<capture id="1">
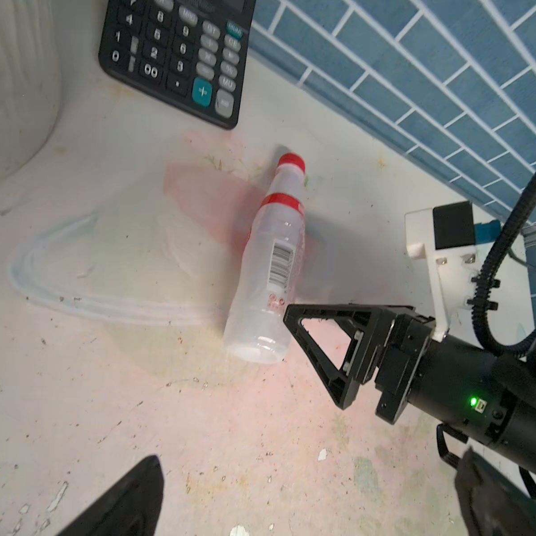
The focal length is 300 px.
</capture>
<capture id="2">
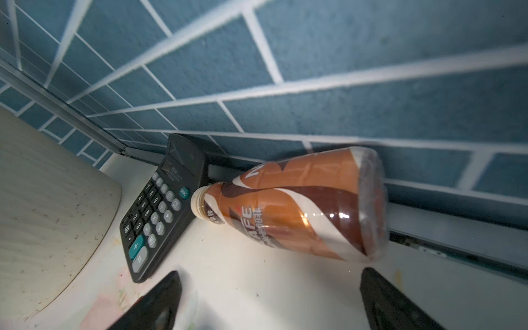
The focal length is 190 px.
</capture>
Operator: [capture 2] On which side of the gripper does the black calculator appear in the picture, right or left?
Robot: left
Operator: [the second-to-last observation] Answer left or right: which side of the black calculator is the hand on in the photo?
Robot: right
